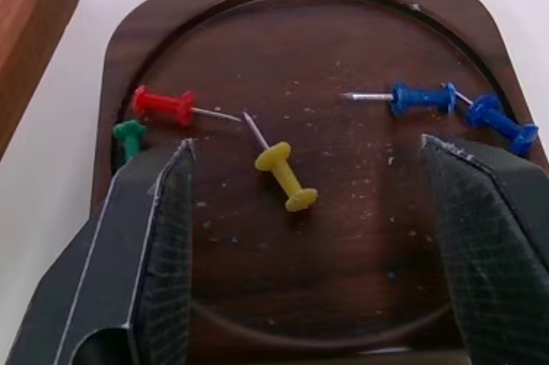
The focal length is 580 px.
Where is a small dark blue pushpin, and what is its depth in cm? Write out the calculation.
Position in the image: (486, 111)
Endpoints: (460, 95), (532, 143)
Apparent size = sqrt((532 - 460)**2 + (143 - 95)**2) = 87 px
True size ~ 1.9 cm
Distance from the camera = focal length * true size / apparent size = 580 * 1.9 / 87 = 12.7 cm
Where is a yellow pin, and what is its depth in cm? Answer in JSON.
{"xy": [272, 159], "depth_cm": 12.1}
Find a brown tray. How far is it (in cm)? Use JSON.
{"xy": [301, 294], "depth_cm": 10.7}
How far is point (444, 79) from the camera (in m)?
0.136
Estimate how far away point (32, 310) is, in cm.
6.2
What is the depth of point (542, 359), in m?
0.062
